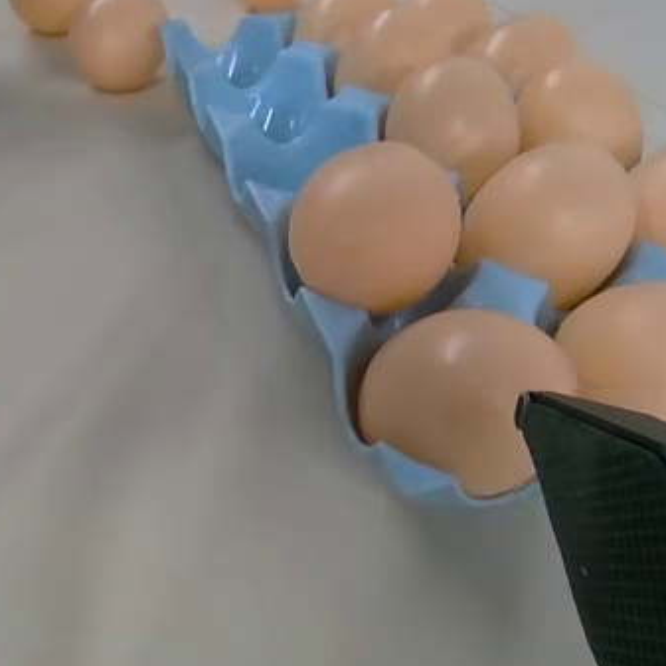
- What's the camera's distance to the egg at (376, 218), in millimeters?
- Roughly 187 millimeters from the viewpoint.
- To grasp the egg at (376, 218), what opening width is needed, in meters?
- Close to 0.041 meters.
